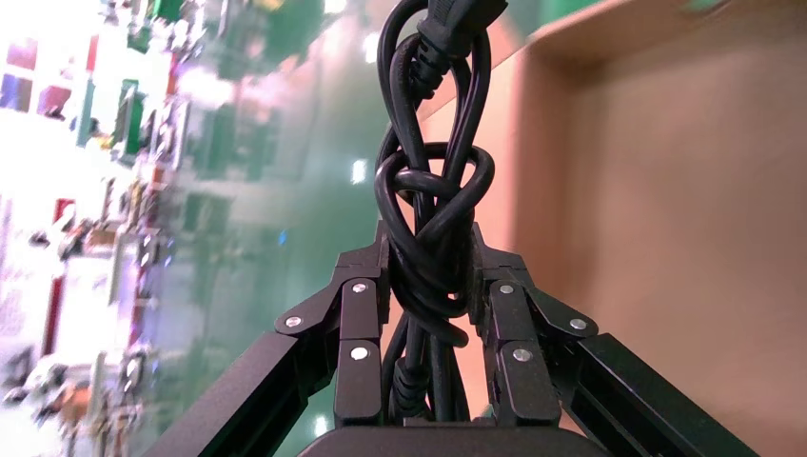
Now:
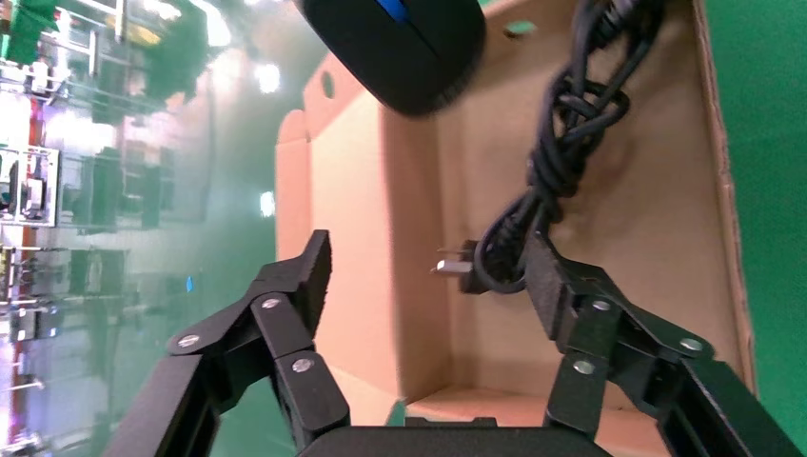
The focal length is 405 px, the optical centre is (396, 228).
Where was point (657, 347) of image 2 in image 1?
on the gripper
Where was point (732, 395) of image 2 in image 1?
on the gripper
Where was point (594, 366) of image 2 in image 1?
on the gripper
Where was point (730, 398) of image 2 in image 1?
on the gripper
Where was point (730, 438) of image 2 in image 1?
on the gripper
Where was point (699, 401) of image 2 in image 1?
on the gripper
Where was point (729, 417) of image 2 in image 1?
on the gripper
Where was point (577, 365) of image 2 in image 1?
on the gripper
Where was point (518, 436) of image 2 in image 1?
on the gripper
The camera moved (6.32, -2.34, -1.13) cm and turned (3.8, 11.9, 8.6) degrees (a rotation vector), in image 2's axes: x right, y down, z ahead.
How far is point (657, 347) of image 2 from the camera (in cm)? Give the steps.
Match in image 1: it moves with the camera, so can't triangulate
Depth ≈ 10.5 cm
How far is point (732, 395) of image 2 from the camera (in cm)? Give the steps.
Match in image 1: it moves with the camera, so can't triangulate
Depth ≈ 8.8 cm
